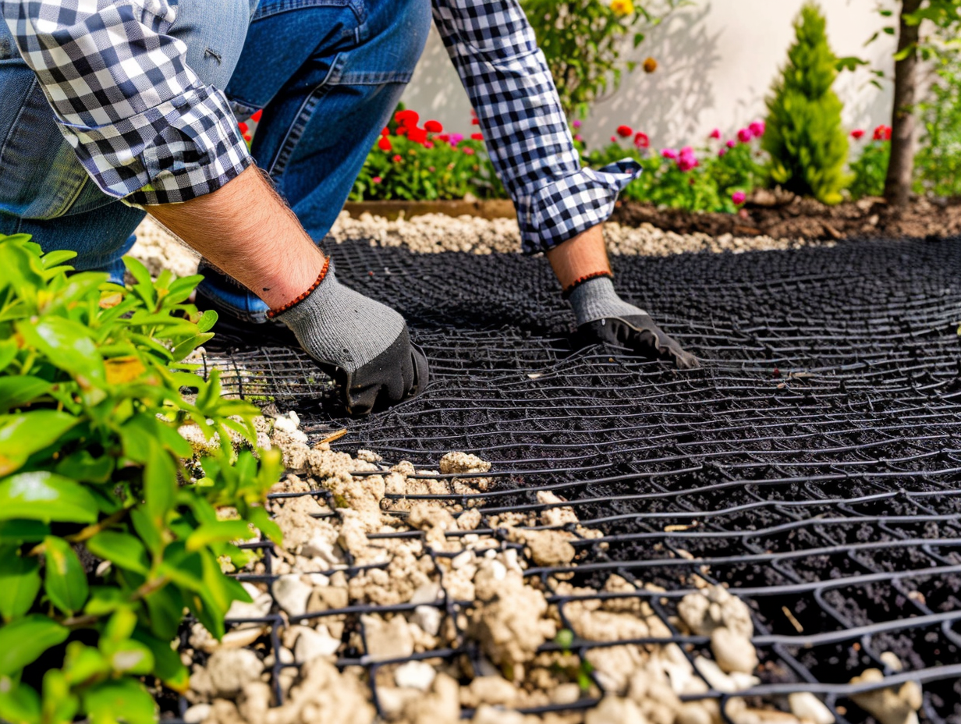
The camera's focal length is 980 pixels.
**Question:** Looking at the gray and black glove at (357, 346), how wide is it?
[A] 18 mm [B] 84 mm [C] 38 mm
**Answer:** [B]

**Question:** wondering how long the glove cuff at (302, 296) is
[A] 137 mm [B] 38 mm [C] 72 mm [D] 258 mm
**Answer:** [C]

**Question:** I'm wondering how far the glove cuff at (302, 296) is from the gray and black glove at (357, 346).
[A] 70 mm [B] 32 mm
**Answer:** [A]

